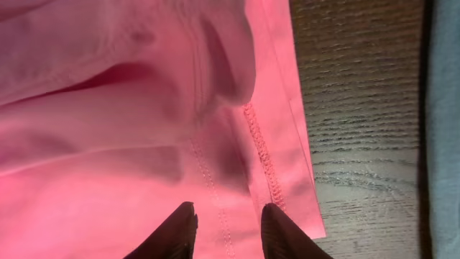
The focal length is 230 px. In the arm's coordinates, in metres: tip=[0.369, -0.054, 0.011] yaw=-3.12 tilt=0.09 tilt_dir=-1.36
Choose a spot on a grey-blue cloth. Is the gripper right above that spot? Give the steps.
Grey-blue cloth: pixel (443, 101)
Going straight down, the gripper lands at: (228, 188)
Error right in the image ≈ 0.084 m
Error up in the image ≈ 0.045 m
Image right, in the arm's axes = (cos(yaw), sin(yaw)) = (cos(-3.12), sin(-3.12)) = (-1.000, -0.022)
Image up, in the arm's axes = (-sin(yaw), cos(yaw)) = (0.022, -1.000)
Move = error right · image right + error up · image up = 0.084 · (-1.000, -0.022) + 0.045 · (0.022, -1.000) = (-0.083, -0.047) m
Target = tip + move = (0.369, -0.054) + (-0.083, -0.047) = (0.286, -0.101) m
Distance to move = √((-0.083)² + (-0.047)²) = 0.095 m
Lined up (within 0.02 m)? 0.095 ≥ 0.02, so no
